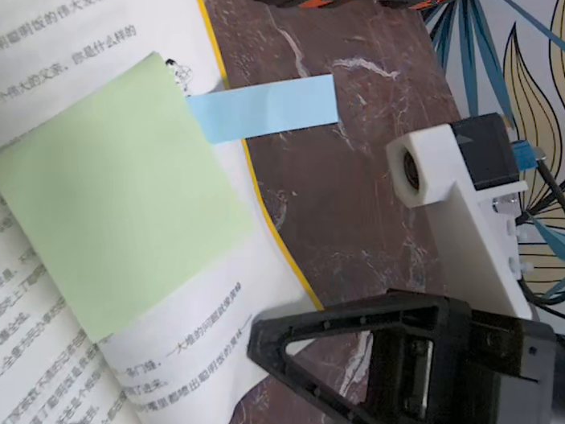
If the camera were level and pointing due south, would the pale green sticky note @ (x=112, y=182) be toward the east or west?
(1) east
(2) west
(1) east
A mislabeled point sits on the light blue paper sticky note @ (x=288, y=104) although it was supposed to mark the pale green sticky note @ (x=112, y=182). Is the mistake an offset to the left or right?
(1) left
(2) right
(2) right
